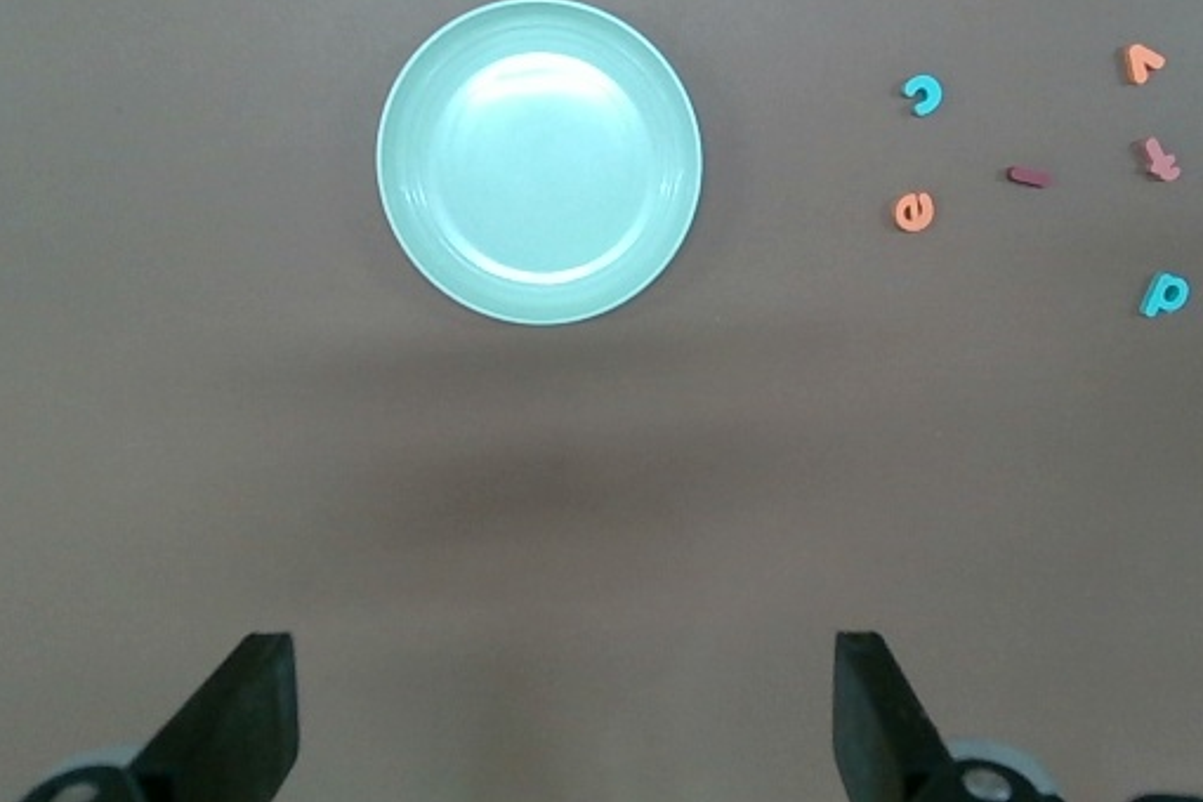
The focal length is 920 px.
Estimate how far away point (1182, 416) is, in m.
0.645
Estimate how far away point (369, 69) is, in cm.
56.4
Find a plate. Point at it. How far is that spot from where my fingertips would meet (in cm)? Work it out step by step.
Where the fingertips would meet: at (568, 650), depth ≈ 16.4 cm
Plate: at (536, 140), depth ≈ 57.5 cm
Forward = object depth − fingertip depth = 57.5 − 16.4 = 41.1 cm
Right of the fingertips ≈ -4.5 cm
Down from the fingertips ≈ -16.6 cm
Total distance = √(forward² + right² + down²) = √(41.1² + (-4.5)² + (-16.6)²) = 44.6 cm
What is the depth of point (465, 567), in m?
0.629
